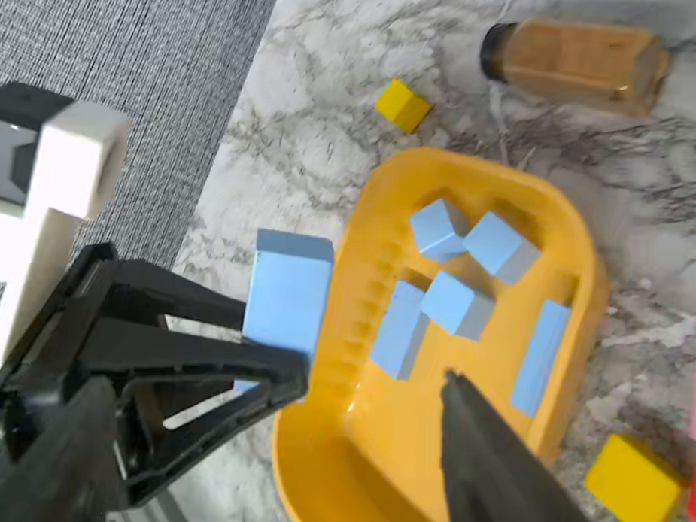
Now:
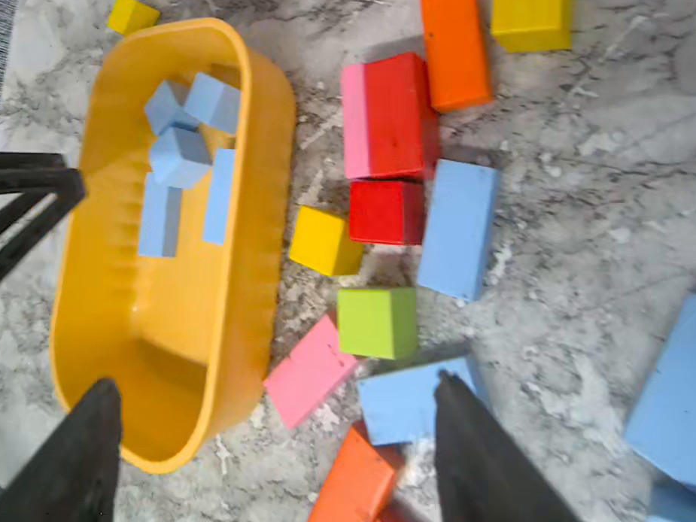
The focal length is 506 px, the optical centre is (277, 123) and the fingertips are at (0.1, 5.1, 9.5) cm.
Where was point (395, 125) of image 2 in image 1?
out of view
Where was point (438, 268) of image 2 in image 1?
out of view
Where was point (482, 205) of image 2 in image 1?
out of view
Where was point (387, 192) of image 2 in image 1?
out of view
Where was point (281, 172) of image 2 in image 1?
[579, 369]
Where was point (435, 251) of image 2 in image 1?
out of view
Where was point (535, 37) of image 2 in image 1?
out of view
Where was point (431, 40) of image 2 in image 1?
out of view
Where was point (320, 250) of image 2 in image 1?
[632, 502]
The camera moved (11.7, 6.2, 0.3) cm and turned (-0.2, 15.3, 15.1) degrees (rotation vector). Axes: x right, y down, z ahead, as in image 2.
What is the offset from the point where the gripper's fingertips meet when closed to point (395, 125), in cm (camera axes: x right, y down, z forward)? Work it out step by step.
In image 1: out of view, so can't triangulate
Depth by eye ≈ 26.8 cm
Right of the camera = (x − centre x) × depth ÷ focal length = (395 − 277) × 26.8 ÷ 506 = 6.2 cm
Down from the camera = (y − centre y) × depth ÷ focal length = (125 − 123) × 26.8 ÷ 506 = 0.1 cm
From the fingertips = (right, down, depth) − fingertips = (6.2, 0.1, 26.8) − (0.1, 5.1, 9.5) = (6.1, -5.0, 17.3) cm
Between the fingers? no
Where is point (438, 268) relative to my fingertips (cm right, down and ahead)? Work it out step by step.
In image 1: out of view, so can't triangulate
Depth by eye ≈ 25.2 cm
Right of the camera ≈ 8.1 cm
Down from the camera ≈ 6.8 cm
From the fingertips = (right, down, depth) − fingertips = (8.1, 6.8, 25.2) − (0.1, 5.1, 9.5) = (8.0, 1.7, 15.7) cm
Between the fingers? no
